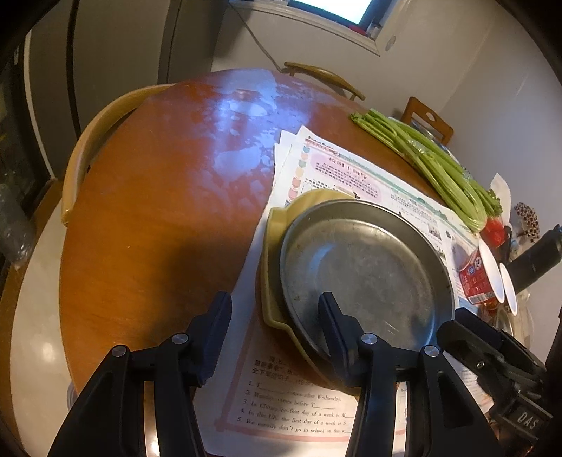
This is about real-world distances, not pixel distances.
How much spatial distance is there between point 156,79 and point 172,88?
40.8cm

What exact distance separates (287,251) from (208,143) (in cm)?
16.4

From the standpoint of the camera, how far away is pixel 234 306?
0.133 metres

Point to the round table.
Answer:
[157,211]

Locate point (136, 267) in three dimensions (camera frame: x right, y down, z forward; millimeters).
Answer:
(-96, 18, 125)

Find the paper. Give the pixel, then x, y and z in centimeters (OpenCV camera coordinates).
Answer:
(351,175), at (9.9, -8.6, 26.9)

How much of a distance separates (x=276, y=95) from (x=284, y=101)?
0.032m

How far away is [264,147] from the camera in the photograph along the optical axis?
24.1 cm

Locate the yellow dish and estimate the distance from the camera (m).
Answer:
(278, 218), 0.144 m

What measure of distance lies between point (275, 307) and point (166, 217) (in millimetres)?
109

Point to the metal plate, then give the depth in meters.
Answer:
[365, 267], 0.152 meters

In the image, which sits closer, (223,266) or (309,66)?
(223,266)

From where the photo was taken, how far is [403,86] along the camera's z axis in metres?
0.956

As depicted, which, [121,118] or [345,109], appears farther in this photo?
[345,109]

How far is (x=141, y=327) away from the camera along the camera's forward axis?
0.106m

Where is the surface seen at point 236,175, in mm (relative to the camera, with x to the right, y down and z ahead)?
(-40, -62, 200)

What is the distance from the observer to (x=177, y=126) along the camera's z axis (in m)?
0.220

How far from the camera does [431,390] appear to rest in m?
0.043

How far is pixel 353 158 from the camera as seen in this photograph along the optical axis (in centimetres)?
30.3

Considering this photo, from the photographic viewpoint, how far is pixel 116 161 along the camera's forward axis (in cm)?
16.4

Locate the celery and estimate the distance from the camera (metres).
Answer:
(439, 168), 0.353 metres

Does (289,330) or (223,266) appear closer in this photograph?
(289,330)
